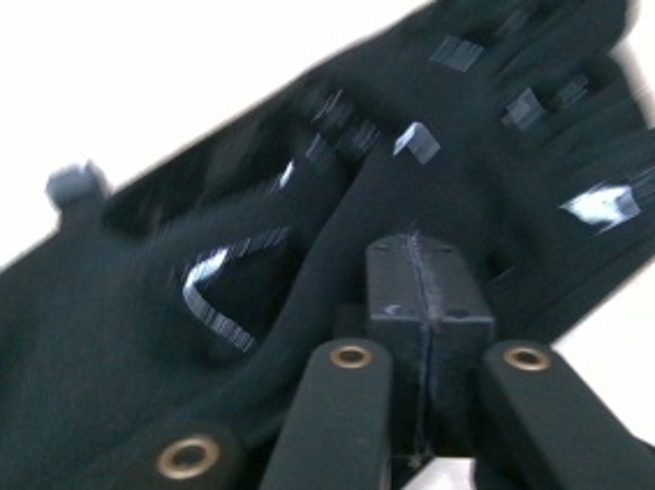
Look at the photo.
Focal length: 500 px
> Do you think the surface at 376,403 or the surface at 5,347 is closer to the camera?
The surface at 376,403.
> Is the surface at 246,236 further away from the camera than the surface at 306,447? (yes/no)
Yes.
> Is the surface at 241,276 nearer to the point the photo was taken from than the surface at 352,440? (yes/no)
No.
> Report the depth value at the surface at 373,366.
69 millimetres.
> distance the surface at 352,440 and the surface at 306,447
5 millimetres.
